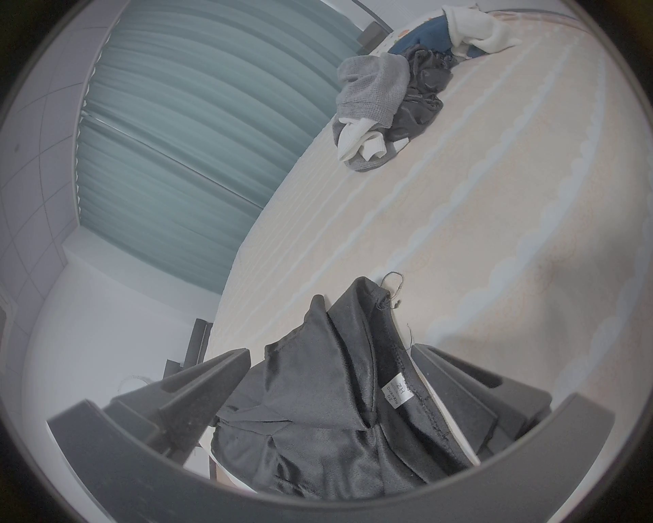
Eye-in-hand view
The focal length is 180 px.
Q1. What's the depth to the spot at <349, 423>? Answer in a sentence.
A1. The camera is separated from the spot at <349, 423> by 9.9 cm.

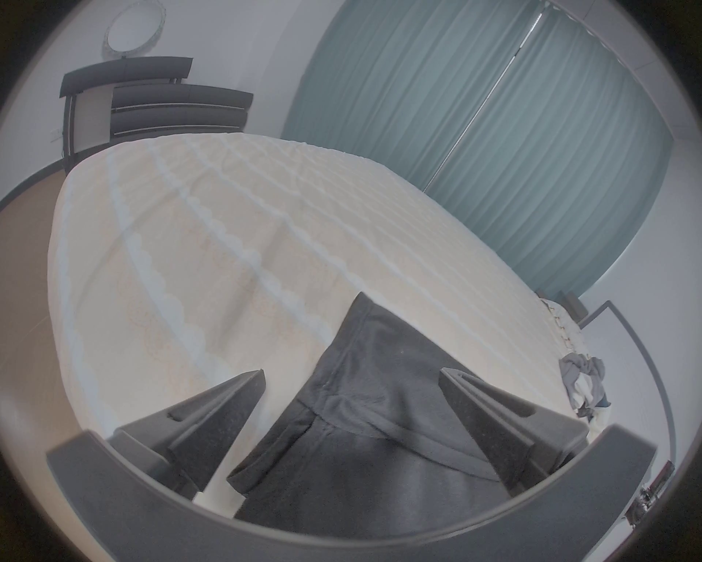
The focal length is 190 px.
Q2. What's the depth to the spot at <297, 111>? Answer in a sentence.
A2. The camera is separated from the spot at <297, 111> by 147.9 cm.

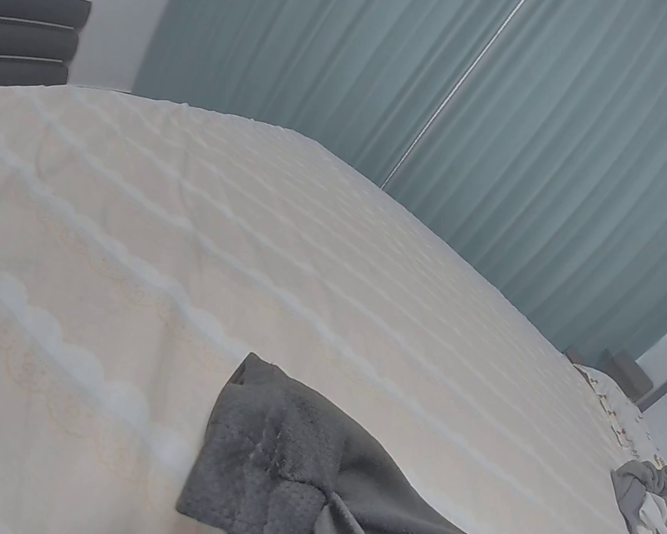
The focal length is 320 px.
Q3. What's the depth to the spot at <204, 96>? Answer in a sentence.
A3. The camera is separated from the spot at <204, 96> by 163.9 cm.

